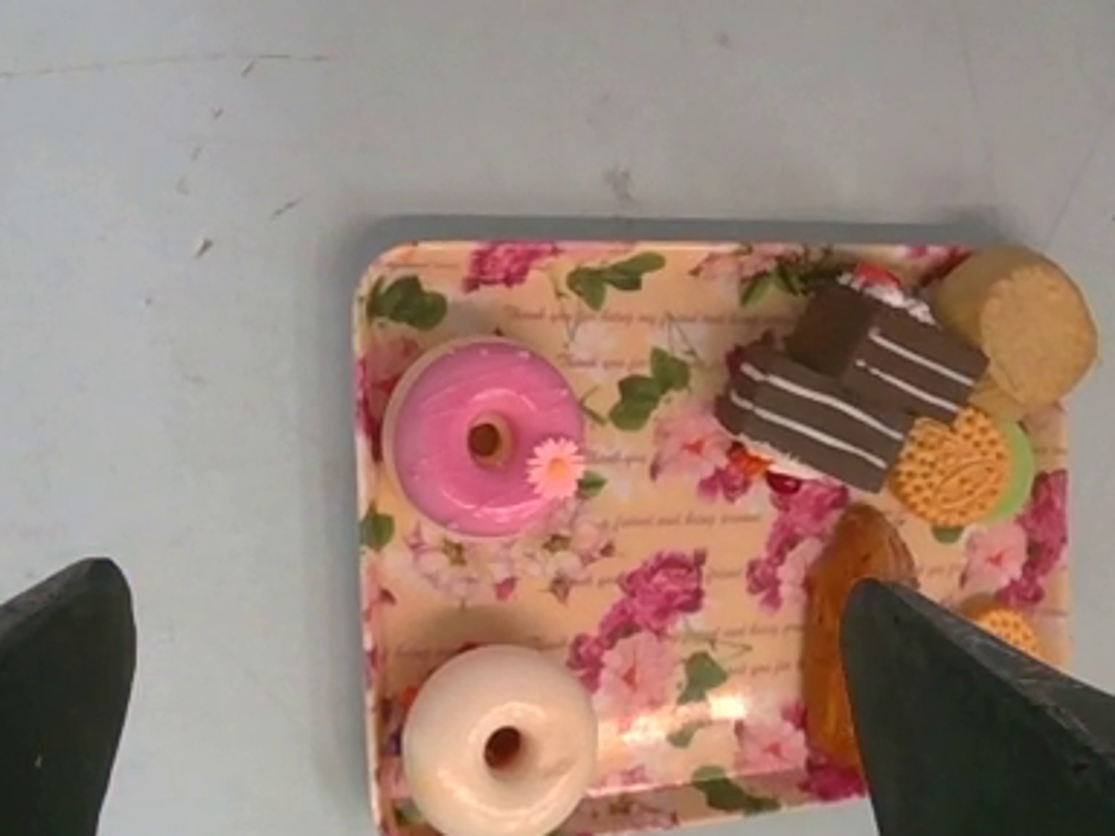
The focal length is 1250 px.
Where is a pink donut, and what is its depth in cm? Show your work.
Pixel: (483, 404)
Edge pixels: (446, 525), (514, 343)
Size in the image = √((514 − 446)² + (525 − 343)²) = 194 px
Actual size ≈ 6.4 cm
Depth = focal length × actual size ÷ size in the image = 1250 × 6.4 ÷ 194 = 41.2 cm
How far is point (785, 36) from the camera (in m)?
0.48
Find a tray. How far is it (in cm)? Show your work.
Pixel: (689, 535)
Edge pixels: (659, 242), (659, 828)
Size in the image = 828 − 242 = 586 px
Actual size ≈ 21.5 cm
Depth = focal length × actual size ÷ size in the image = 1250 × 21.5 ÷ 586 = 45.9 cm
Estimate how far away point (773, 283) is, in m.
0.48
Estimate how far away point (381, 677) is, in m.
0.43
